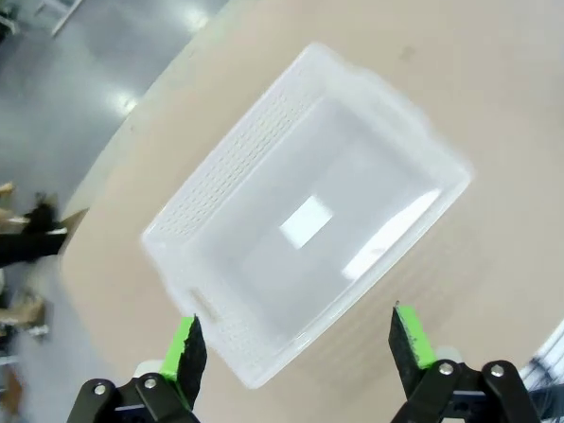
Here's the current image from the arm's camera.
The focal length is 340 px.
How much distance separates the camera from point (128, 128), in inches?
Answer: 65.9 in
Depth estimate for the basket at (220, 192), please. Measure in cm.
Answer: 40.9 cm
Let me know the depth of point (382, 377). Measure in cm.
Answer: 33.8 cm
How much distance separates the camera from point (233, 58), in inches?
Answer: 17.6 in
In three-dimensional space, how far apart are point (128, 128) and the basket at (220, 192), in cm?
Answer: 152.9 cm
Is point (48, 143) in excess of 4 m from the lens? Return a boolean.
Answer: False
